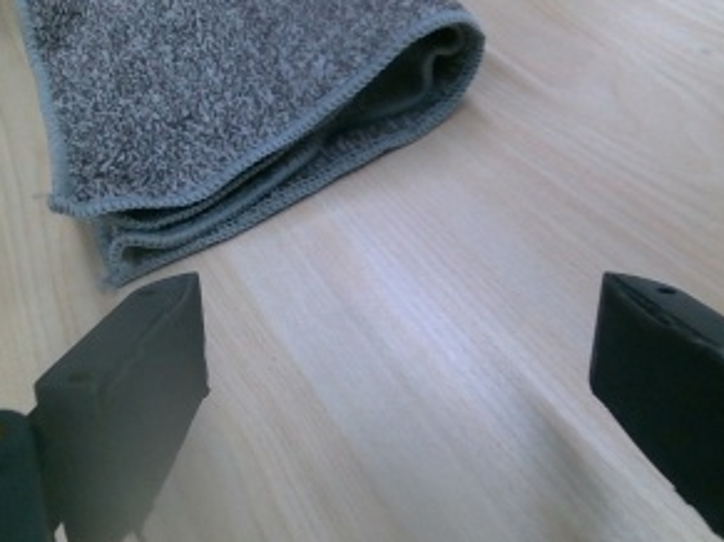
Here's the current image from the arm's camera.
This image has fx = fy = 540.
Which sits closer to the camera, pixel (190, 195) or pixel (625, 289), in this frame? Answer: pixel (625, 289)
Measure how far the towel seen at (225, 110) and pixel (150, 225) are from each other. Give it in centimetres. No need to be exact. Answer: approx. 4 cm
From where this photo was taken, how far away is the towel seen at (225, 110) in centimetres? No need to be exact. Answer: approx. 17 cm
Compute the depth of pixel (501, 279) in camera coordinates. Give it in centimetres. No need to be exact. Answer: approx. 15 cm
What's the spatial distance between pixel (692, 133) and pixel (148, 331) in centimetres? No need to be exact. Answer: approx. 17 cm
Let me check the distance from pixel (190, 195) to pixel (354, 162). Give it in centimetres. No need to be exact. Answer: approx. 5 cm
